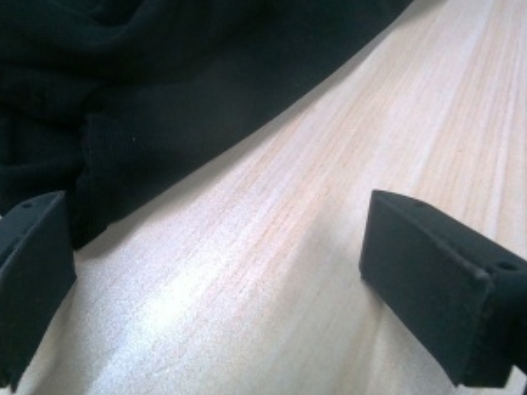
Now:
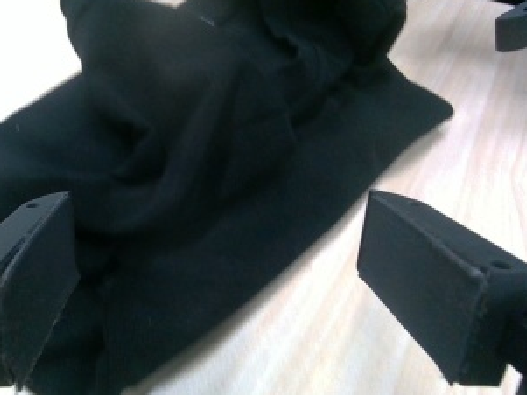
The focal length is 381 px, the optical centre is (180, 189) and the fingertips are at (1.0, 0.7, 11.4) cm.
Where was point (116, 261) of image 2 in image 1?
[98, 101]
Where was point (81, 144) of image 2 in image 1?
out of view
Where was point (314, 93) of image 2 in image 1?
out of view
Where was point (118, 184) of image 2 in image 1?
[95, 23]
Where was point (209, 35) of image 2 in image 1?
out of view
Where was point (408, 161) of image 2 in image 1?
[424, 9]
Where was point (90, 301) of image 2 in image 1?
[70, 137]
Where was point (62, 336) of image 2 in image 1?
[39, 165]
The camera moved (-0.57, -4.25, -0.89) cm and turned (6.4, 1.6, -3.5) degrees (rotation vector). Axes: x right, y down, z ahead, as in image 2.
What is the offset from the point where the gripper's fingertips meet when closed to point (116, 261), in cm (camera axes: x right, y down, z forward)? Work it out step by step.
In image 1: (98, 101)
Lens distortion: small
Corrected for the turn = (98, 101) rotated by (-6.4, -1.6, 3.5) degrees = (93, 139)
Parallax in y = 139 - 261 = -122 px
Pixels from centre = 139 - 189 = -50 px
Depth = (focal length · move down - pixels from centre · move ahead) / parallax = (381 · (-4.25) - (-50) · (-0.89)) / (-122) = (-1619.25 - 44.5) / (-122) = -1663.75 / (-122) = 13.6 cm
Right of the camera = (x - centre x) · depth / focal length = (116 - 180) · 13.6 / 381 = -2.3 cm
Down from the camera = (y - centre y) · depth / focal length = (261 - 189) · 13.6 / 381 = 2.6 cm
Offset = (right, down, depth) - fingertips = (-2.3, 2.6, 13.6) - (1.0, 0.7, 11.4) = (-3.3, 1.9, 2.2) cm
Between the fingers? no
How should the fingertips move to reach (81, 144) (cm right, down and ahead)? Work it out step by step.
In image 1: out of view, so can't triangulate
Depth by eye ≈ 14.7 cm
Right of the camera = (x - centre x) · depth / focal length = (81 - 180) · 14.7 / 381 = -3.8 cm
Down from the camera = (y - centre y) · depth / focal length = (144 - 189) · 14.7 / 381 = -1.7 cm
Offset = (right, down, depth) - fingertips = (-3.8, -1.7, 14.7) - (1.0, 0.7, 11.4) = (-4.8, -2.4, 3.3) cm
Between the fingers? no
